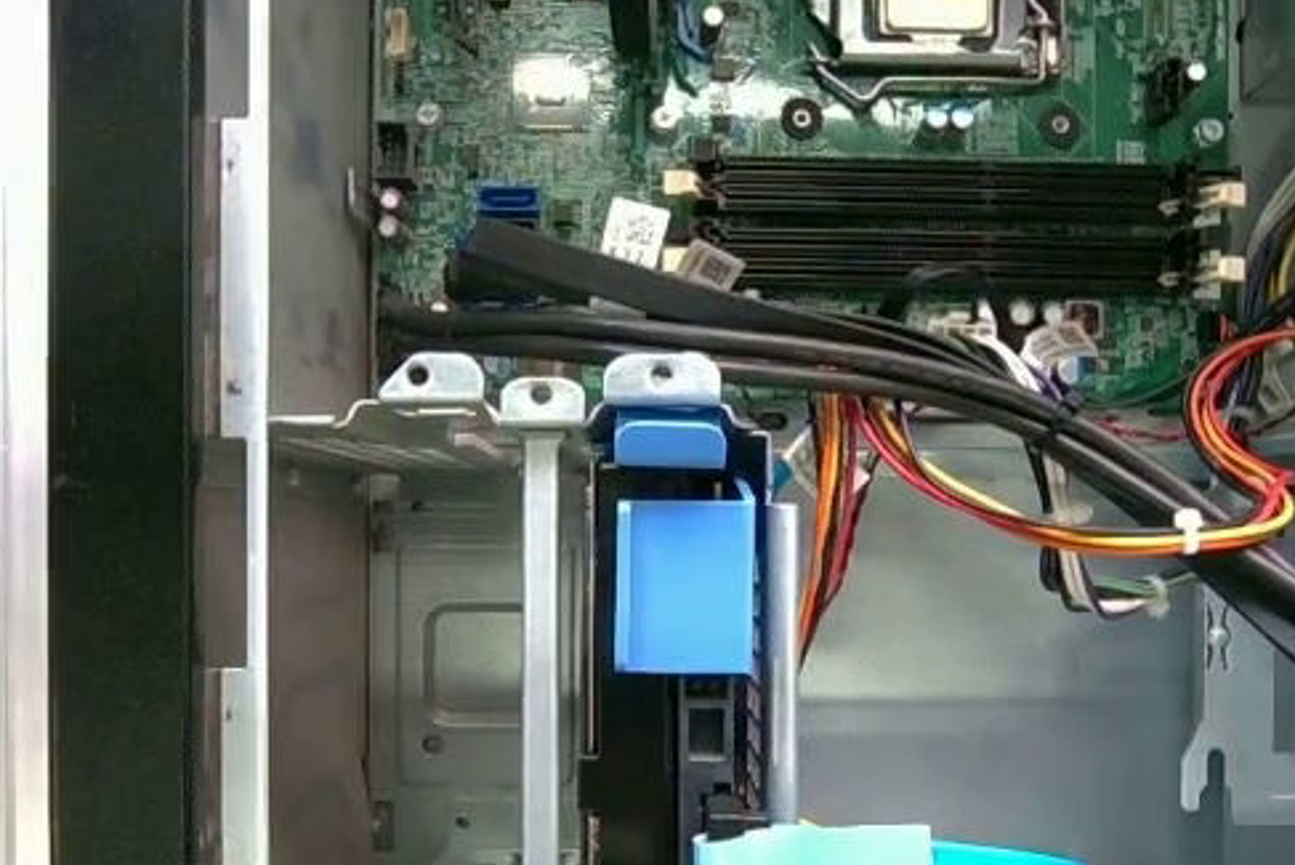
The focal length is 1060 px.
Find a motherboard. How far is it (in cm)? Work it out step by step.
Position in the image: (830, 89)
Edge pixels: (378, 143), (1227, 143)
Size in pixels = 1227 - 378 = 849 px
True size: about 24.2 cm
Depth = focal length * true size / size in pixels = 1060 * 24.2 / 849 = 30.2 cm
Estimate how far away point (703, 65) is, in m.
0.297
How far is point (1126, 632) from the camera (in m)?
0.320
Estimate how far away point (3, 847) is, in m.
0.310
